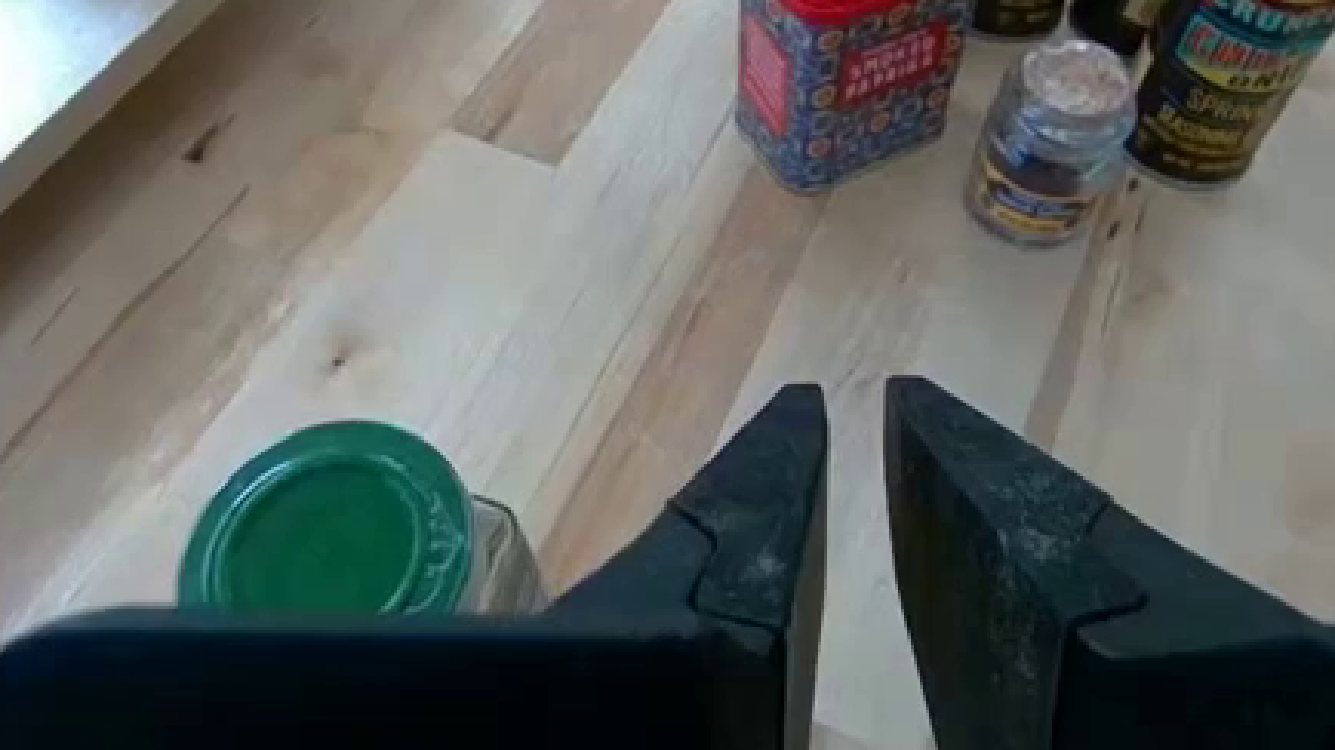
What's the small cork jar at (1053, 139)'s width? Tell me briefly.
40 millimetres or so.

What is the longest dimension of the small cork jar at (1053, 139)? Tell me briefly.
Roughly 64 millimetres at its longest.

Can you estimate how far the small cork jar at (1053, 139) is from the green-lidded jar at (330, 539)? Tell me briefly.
Estimated: 211 millimetres.

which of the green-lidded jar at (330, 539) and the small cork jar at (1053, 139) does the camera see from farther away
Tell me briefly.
It would be the small cork jar.

